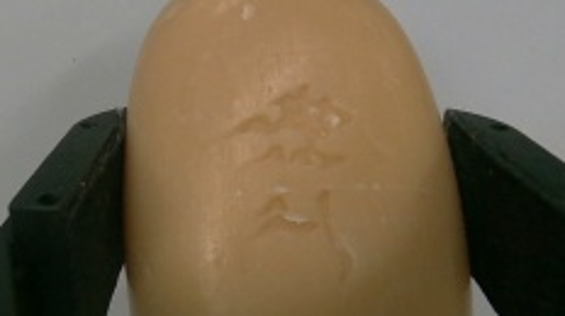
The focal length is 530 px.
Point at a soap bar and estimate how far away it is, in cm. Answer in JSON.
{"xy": [298, 261], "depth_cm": 7.3}
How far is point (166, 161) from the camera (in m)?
0.082
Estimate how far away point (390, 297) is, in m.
0.074
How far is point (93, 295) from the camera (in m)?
0.076
